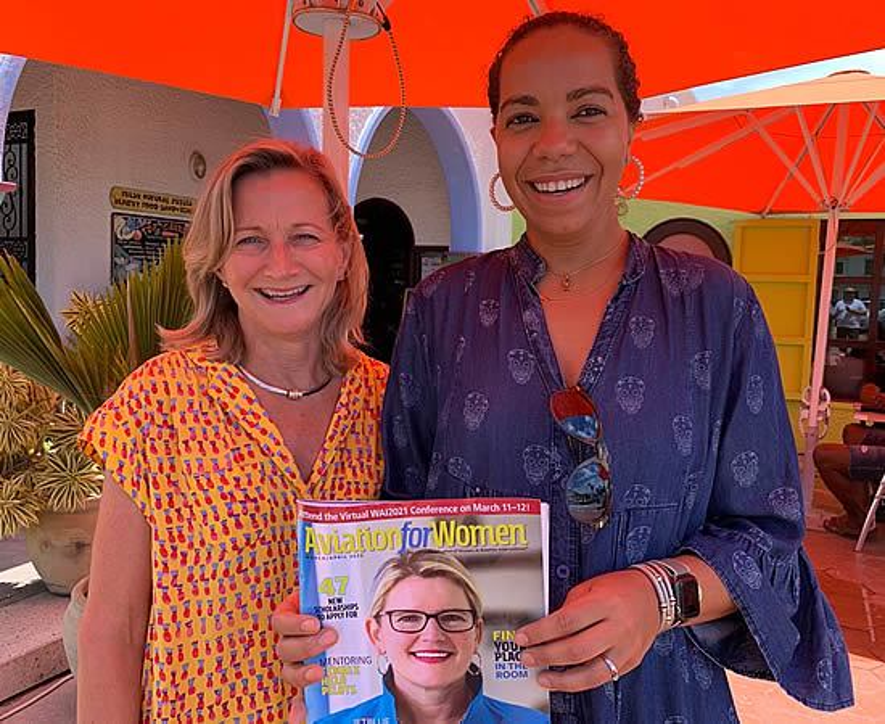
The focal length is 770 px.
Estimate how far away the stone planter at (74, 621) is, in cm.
244.9
